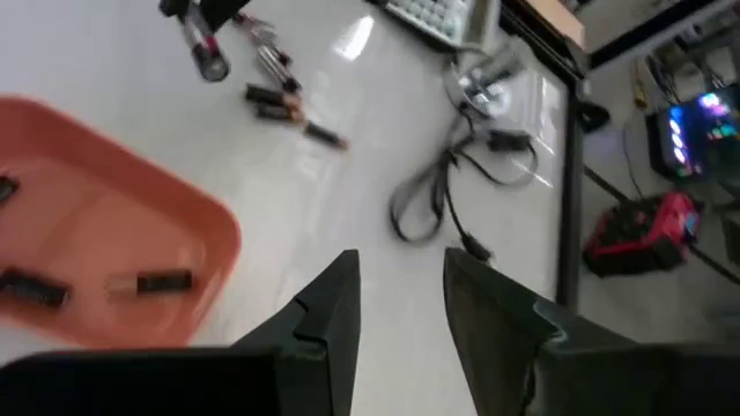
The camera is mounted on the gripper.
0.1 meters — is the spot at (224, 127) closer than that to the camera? No.
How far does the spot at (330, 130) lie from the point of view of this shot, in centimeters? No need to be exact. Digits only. 36
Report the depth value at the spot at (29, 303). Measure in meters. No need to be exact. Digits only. 0.21
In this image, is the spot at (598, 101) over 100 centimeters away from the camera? Yes.
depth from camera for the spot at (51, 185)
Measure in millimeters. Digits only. 235
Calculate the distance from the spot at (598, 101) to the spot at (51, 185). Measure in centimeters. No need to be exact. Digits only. 301
